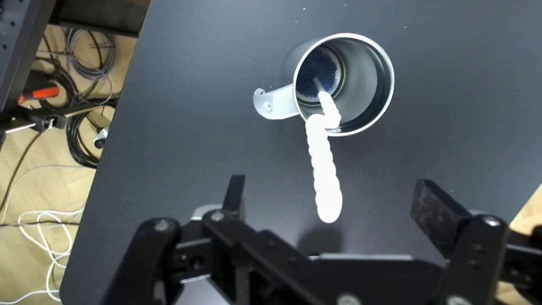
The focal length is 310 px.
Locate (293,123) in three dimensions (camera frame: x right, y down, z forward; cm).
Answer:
(3.4, -5.0, 50.4)

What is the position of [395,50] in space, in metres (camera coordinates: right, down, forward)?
(0.186, -0.156, 0.469)

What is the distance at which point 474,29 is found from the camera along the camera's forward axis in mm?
459

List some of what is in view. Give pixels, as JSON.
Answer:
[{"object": "white ribbed stirring stick", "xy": [323, 169]}]

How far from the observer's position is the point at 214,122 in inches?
19.93

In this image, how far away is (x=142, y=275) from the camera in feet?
0.277

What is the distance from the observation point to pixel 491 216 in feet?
0.381

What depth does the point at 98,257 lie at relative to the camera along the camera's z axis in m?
0.584

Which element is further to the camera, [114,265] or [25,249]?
[25,249]

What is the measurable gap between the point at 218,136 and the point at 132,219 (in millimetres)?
224

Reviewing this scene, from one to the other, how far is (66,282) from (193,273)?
2.120ft

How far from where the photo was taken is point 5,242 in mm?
1466

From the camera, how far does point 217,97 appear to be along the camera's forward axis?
1.623 ft

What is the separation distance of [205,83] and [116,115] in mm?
157

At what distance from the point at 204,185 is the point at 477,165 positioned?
461 millimetres

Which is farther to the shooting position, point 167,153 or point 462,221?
point 167,153

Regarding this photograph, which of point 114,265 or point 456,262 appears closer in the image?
point 456,262

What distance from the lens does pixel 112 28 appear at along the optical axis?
0.967 meters
